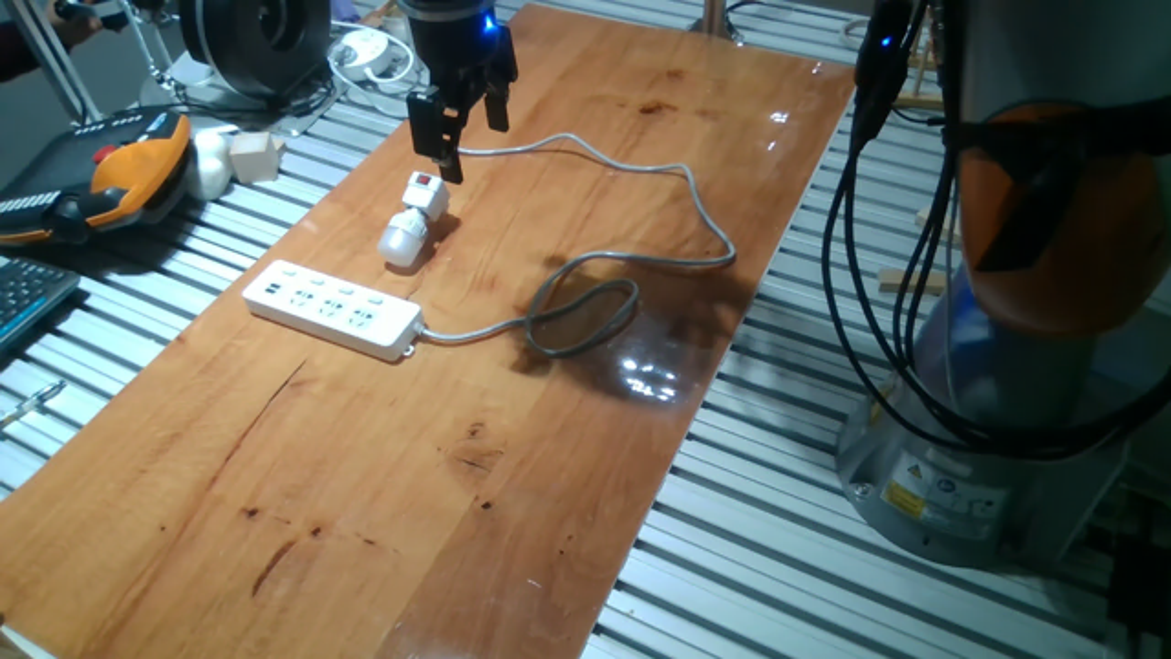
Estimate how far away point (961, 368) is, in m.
0.666
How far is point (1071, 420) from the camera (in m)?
0.649
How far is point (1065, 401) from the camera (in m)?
0.644
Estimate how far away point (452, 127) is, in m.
0.763
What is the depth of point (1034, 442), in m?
0.653
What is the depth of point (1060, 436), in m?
0.653
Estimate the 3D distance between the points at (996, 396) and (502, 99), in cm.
52.2
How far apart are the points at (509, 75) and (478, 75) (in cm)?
6.1
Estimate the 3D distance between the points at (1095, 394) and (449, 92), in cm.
58.2
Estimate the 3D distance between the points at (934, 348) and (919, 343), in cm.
1.6
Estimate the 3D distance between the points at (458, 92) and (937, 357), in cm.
46.8
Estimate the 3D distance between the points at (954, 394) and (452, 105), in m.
0.491
